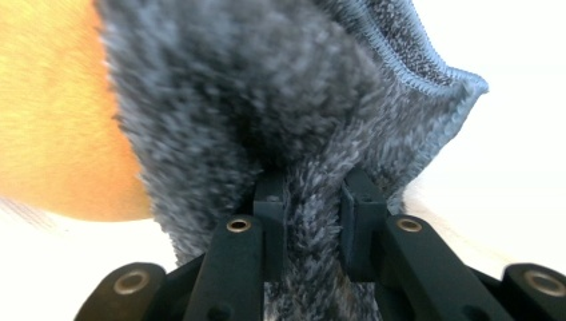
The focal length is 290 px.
the grey fuzzy cloth seen at x=280, y=86 to point x=453, y=153 dist: 10.6 cm
viewer distance to point x=503, y=104: 14.5 cm
lens-to-point x=200, y=225 distance: 9.0 cm
the grey fuzzy cloth seen at x=280, y=86 range from camera: 7.7 cm
point x=276, y=236 camera range: 7.4 cm
depth order point x=453, y=153 vs point x=326, y=146 - farther: Point x=453, y=153
point x=382, y=47 distance to camera: 10.0 cm
true distance point x=276, y=236 to point x=503, y=104: 14.1 cm
